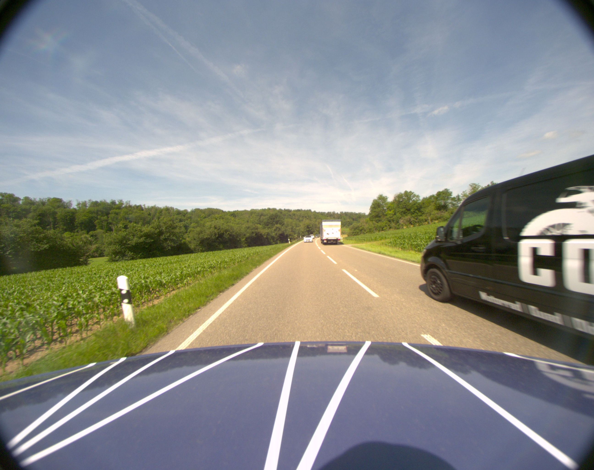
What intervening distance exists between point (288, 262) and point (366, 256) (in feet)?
18.7

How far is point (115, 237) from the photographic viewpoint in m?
44.4

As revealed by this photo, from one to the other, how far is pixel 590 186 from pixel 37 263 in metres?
54.6

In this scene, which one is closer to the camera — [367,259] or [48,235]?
[367,259]

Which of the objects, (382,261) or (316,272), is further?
(382,261)

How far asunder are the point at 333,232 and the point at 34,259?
46.9 m

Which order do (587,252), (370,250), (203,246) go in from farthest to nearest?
(203,246), (370,250), (587,252)

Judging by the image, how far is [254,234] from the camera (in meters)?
78.8

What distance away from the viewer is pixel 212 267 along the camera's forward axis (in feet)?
44.6

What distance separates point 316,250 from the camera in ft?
72.5

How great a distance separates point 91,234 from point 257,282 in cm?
4864

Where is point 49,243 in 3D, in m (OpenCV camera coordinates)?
(-40.60, 0.98, 34.00)

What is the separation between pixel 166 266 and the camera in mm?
19332

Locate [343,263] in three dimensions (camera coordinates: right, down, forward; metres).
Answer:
(2.59, 1.48, 11.91)

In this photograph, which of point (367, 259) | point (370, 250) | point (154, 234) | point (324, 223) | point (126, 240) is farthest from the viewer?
point (154, 234)

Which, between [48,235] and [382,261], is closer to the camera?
[382,261]

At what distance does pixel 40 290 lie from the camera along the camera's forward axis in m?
11.7

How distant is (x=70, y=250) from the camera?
36.5 m

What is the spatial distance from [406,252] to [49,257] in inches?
2077

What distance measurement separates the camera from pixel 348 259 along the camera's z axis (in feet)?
43.9

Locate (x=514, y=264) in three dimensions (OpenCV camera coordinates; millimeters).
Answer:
(2960, 370, 2853)

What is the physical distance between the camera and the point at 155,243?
164ft

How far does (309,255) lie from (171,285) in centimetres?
1010
